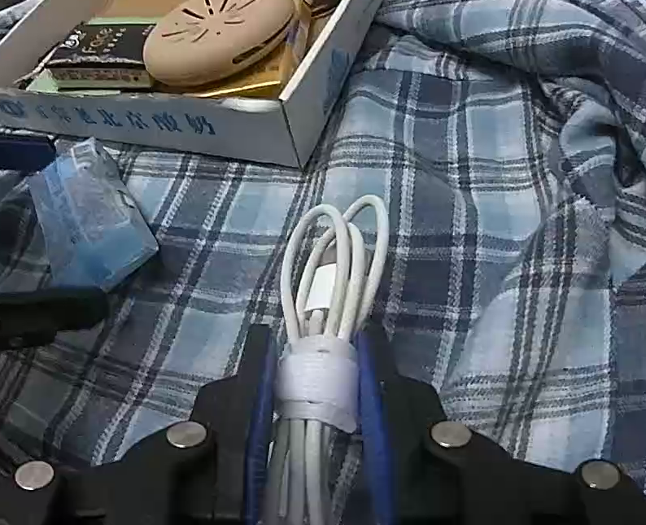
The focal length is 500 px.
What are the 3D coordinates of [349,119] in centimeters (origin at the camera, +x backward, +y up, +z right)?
(-20.6, 6.1, 1.1)

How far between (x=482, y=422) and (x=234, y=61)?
0.574ft

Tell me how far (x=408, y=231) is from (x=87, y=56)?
196mm

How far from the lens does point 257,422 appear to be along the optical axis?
91 mm

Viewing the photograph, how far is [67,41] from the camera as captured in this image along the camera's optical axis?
0.242 meters

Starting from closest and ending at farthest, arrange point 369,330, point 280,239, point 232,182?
point 369,330 → point 280,239 → point 232,182

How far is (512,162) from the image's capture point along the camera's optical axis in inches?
7.62

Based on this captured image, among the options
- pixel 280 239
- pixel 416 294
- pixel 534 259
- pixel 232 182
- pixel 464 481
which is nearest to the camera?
pixel 464 481

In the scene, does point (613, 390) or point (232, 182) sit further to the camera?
point (232, 182)

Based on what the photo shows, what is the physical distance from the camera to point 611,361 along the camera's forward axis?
0.141 metres

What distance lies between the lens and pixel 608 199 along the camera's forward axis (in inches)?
5.83

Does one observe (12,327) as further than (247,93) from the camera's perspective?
No

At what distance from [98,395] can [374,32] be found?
0.227 m

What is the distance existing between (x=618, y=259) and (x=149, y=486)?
0.525 ft

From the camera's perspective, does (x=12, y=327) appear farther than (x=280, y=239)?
No

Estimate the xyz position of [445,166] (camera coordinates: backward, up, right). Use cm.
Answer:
(-19.8, 3.9, 5.0)

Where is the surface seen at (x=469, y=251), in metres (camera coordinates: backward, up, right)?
(-0.173, 0.003, 0.052)

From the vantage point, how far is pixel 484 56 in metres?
0.207

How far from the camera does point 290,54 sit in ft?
0.724

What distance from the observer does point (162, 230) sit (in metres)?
0.207

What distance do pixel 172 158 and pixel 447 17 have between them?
0.150 metres

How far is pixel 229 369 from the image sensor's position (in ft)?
0.551

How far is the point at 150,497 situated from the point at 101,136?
8.82 inches
